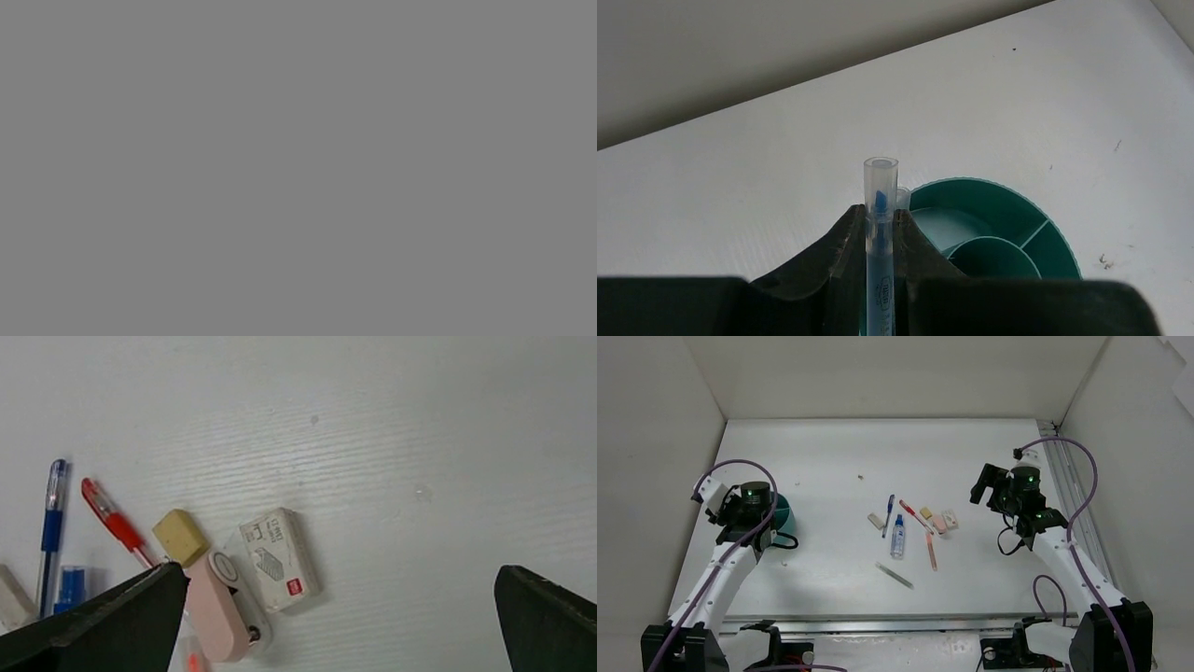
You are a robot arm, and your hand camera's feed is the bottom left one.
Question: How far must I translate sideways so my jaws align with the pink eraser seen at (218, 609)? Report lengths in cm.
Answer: Something like 6.6 cm to the left.

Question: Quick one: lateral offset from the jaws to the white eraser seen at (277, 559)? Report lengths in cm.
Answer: 3.5 cm to the left.

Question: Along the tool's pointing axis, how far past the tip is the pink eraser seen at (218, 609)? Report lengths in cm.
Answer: 6.4 cm in the pointing direction.

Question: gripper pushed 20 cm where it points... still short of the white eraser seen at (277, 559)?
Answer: No.

